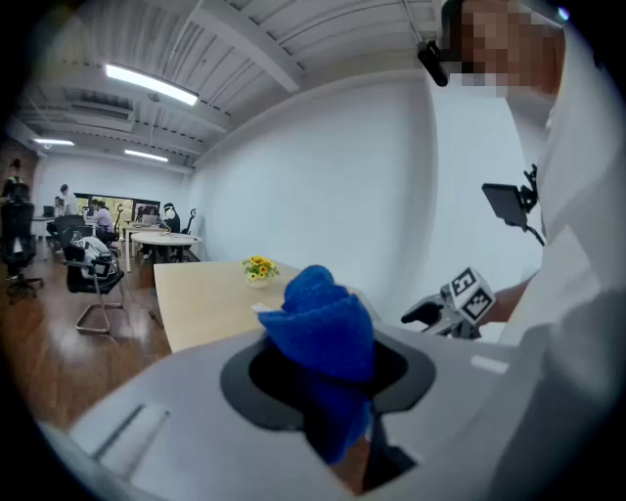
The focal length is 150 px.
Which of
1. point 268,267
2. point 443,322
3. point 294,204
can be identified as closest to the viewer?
point 443,322

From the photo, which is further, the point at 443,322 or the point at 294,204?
the point at 294,204

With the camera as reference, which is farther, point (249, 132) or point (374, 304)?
point (249, 132)

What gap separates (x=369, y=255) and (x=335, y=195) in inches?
20.68

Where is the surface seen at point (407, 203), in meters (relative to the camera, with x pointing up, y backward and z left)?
(0.285, -0.822, -0.582)

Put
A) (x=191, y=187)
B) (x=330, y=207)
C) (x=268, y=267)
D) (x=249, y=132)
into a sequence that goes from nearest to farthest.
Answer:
(x=268, y=267), (x=330, y=207), (x=249, y=132), (x=191, y=187)

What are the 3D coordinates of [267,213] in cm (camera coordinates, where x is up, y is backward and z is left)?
(36.7, -150.9, 51.1)

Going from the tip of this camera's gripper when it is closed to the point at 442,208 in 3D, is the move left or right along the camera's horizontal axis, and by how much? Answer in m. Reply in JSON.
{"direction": "right", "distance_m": 0.569}

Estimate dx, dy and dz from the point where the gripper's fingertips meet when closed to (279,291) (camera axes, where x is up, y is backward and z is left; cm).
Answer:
(-17.9, -65.3, 20.2)

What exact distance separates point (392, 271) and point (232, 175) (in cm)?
243.5

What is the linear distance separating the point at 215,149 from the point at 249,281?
3391 millimetres

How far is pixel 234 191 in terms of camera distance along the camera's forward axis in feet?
6.266

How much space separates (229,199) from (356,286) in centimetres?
212.4

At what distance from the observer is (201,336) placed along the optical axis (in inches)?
12.75

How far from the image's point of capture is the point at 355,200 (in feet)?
3.308

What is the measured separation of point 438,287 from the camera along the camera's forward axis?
1.809ft

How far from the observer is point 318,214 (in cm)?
118.1

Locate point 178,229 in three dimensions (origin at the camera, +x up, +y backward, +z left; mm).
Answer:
(380, -2357, 2795)

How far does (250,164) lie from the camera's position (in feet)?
5.539

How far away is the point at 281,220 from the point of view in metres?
1.402

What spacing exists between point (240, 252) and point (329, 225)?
133.0cm

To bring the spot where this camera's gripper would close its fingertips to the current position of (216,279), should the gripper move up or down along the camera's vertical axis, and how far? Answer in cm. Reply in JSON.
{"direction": "down", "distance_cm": 12.4}

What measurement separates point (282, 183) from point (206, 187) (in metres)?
2.397

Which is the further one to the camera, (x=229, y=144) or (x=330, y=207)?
(x=229, y=144)

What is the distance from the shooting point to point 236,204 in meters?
1.868

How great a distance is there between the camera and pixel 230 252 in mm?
1981

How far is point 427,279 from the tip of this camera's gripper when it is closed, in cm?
70.4
